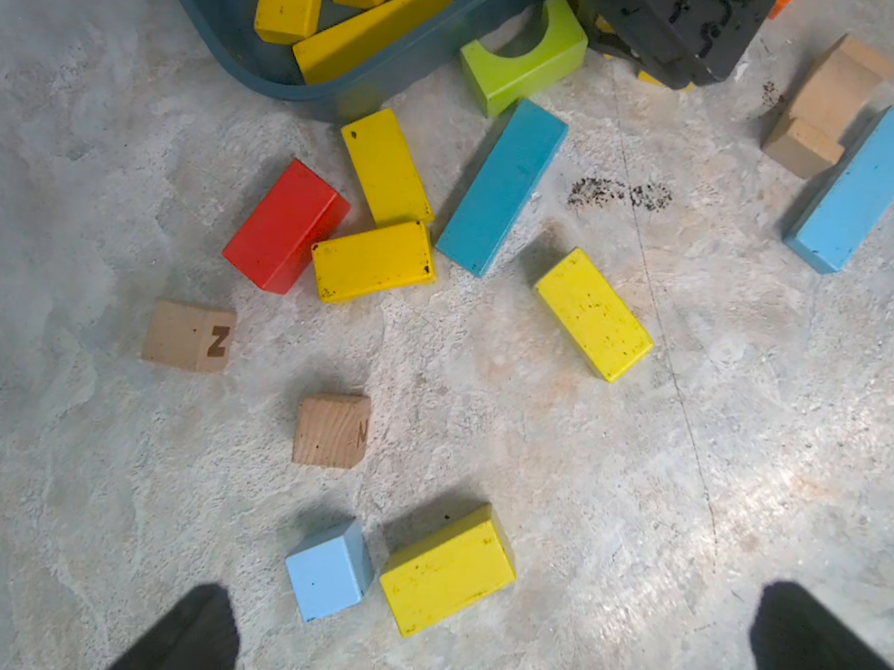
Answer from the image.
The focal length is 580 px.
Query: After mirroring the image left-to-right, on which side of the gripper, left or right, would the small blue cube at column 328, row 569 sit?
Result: right
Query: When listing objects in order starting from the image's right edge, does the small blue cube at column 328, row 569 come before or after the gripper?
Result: after
